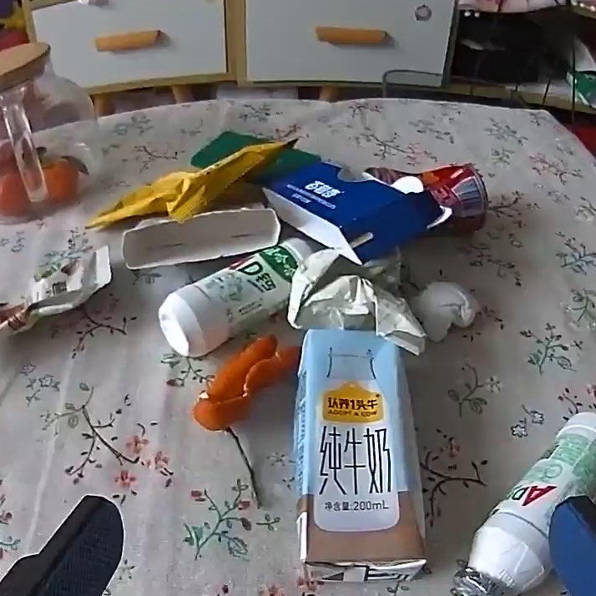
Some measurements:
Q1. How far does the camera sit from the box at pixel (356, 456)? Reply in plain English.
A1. Along the camera's viewing axis, the box at pixel (356, 456) is 22cm out.

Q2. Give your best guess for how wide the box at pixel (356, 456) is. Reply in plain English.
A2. The estimated width of the box at pixel (356, 456) is 5cm.

